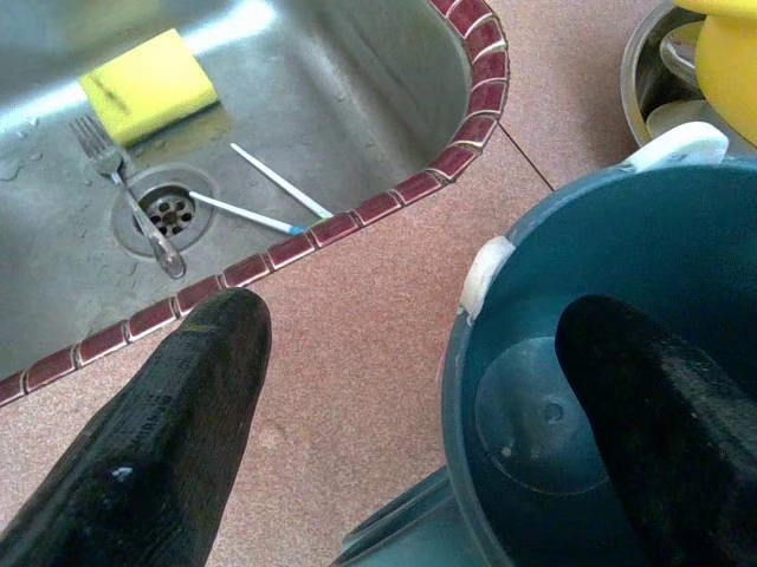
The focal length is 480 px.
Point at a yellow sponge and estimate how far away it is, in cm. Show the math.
Pixel: (154, 85)
Endpoints: (98, 115), (197, 62)
Apparent size = √((197 − 98)² + (115 − 62)²) = 112 px
Real size ≈ 9.0 cm
Depth = focal length × real size / apparent size = 480 × 9.0 / 112 = 38.6 cm
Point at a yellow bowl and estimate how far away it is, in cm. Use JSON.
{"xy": [726, 46], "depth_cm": 14.2}
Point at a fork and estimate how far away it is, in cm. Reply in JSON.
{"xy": [107, 158], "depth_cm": 39.1}
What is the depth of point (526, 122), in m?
0.205
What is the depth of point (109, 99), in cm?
38.3
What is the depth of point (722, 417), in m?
0.060
